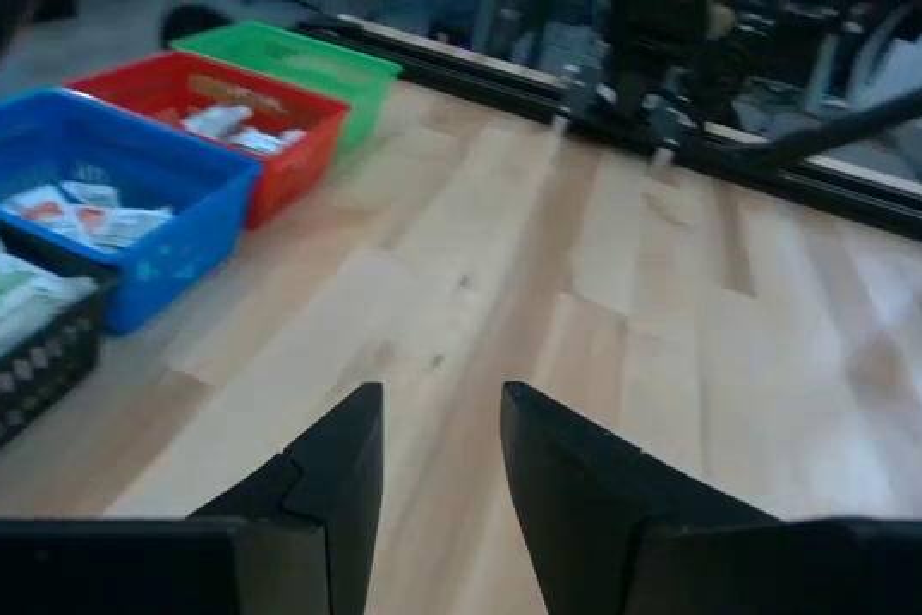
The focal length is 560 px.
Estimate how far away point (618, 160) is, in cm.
54.4
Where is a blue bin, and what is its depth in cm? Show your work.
Location: (42, 138)
Edge pixels: (2, 102), (211, 269)
Size in pixels = sqrt((211 - 2)**2 + (269 - 102)**2) = 268 px
Real size ~ 15.1 cm
Depth = focal length * real size / size in pixels = 560 * 15.1 / 268 = 31.6 cm
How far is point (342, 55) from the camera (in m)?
0.49
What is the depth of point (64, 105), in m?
0.33
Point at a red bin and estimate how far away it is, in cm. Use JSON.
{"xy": [163, 86], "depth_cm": 40.9}
